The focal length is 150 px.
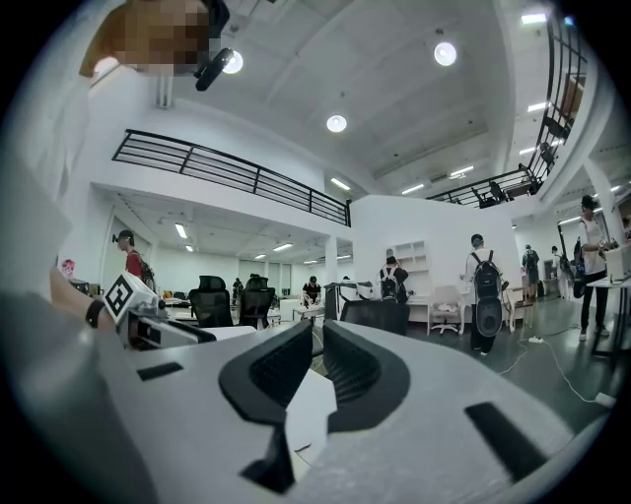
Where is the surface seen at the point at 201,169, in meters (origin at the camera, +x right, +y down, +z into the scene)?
(-2.357, -1.580, 2.376)

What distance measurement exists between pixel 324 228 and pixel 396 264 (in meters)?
2.028

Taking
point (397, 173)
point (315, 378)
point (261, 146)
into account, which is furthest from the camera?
point (397, 173)

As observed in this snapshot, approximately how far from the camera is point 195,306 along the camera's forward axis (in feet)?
3.633

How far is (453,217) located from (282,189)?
4098mm

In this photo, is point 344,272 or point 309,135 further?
point 344,272

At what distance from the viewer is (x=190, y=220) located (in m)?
3.079

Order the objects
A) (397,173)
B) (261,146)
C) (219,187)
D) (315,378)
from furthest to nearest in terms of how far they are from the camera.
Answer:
1. (397,173)
2. (261,146)
3. (219,187)
4. (315,378)

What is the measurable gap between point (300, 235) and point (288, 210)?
131.8cm

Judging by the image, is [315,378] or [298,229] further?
[298,229]

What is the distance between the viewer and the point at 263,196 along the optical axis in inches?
122.15

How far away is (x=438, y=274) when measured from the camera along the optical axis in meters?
2.574

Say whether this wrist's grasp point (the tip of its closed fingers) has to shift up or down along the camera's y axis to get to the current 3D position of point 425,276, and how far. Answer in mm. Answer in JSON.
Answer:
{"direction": "down", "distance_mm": 579}

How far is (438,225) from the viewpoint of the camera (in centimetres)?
273.9

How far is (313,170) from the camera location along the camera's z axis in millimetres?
4695

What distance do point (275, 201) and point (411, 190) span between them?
23.418ft

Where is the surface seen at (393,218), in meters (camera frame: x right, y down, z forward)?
(2.012, -0.759, 3.595)

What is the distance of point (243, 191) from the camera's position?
272.4 centimetres

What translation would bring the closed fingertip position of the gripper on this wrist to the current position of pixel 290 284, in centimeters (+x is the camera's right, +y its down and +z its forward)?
(-131.8, 184.3, 706.7)

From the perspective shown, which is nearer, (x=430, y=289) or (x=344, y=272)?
(x=430, y=289)

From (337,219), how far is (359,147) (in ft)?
10.320

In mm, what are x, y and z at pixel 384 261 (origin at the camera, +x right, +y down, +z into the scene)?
(1713, 370, 3593)

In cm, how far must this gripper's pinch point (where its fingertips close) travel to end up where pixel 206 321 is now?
163.3

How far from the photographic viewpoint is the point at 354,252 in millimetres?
4510

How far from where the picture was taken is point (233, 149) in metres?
3.009

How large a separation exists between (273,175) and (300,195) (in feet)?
3.002

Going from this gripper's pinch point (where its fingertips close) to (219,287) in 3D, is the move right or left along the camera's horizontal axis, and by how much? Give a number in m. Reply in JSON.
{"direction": "left", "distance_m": 1.085}
